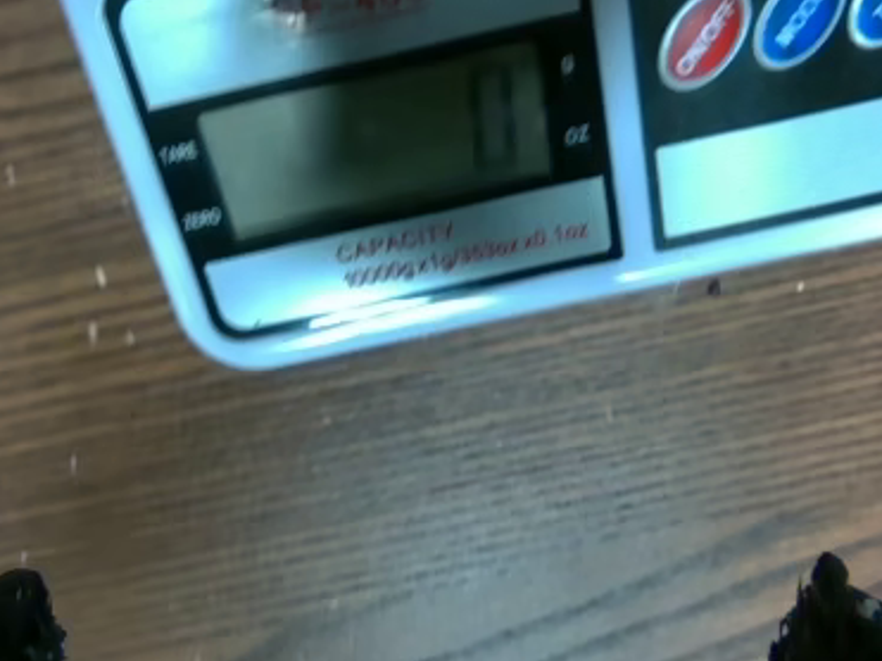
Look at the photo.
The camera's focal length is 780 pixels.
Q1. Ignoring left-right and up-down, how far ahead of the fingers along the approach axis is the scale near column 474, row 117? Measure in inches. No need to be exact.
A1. 2 in.

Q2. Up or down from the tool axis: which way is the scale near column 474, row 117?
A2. Up.

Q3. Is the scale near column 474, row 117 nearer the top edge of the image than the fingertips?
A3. Yes.

